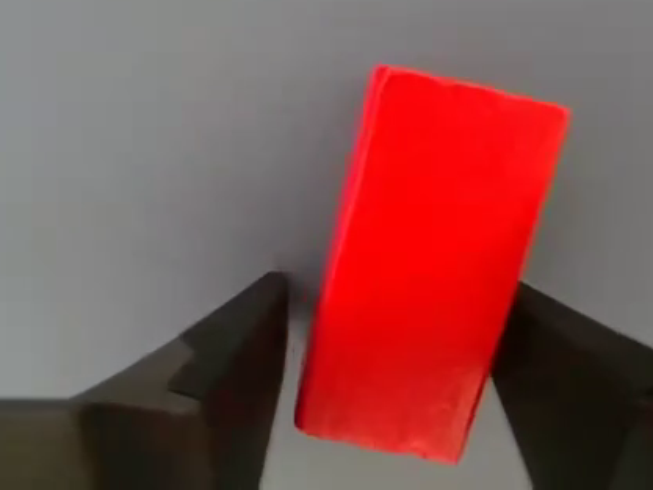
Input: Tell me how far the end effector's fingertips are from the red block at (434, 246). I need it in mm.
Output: About 33mm.
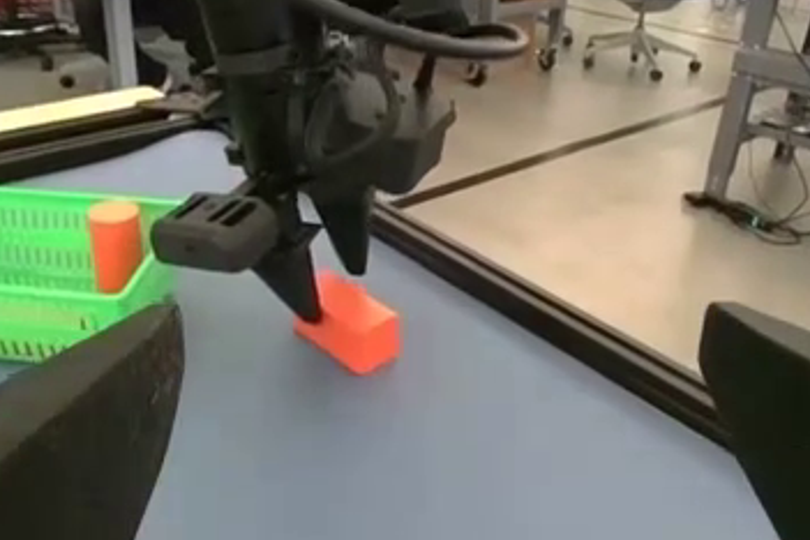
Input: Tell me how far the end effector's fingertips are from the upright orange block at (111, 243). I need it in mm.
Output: About 359mm.
